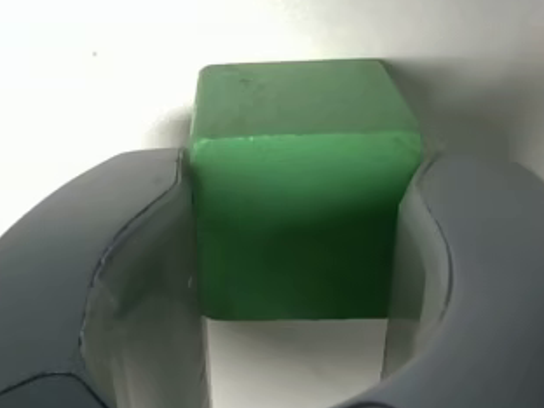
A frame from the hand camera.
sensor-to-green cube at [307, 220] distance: 4.6 inches.
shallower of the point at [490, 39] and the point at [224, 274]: The point at [224, 274].
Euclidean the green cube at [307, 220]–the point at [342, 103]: 0.9 inches.
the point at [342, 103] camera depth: 4.8 inches.
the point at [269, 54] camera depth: 5.9 inches.
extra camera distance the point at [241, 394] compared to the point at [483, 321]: 4.9 inches.
